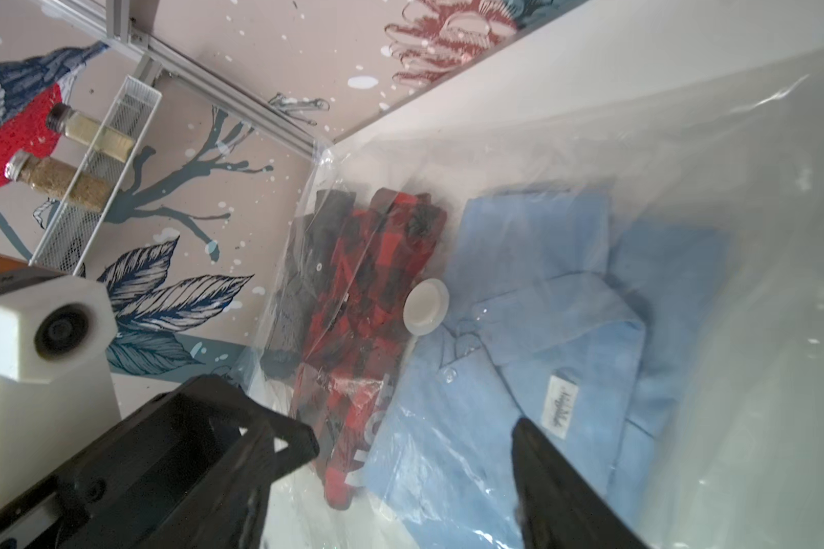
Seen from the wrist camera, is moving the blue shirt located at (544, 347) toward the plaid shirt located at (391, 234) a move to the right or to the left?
left

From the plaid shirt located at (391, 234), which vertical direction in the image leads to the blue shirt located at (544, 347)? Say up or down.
down

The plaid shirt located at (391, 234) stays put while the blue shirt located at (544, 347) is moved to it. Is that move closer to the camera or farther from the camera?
farther

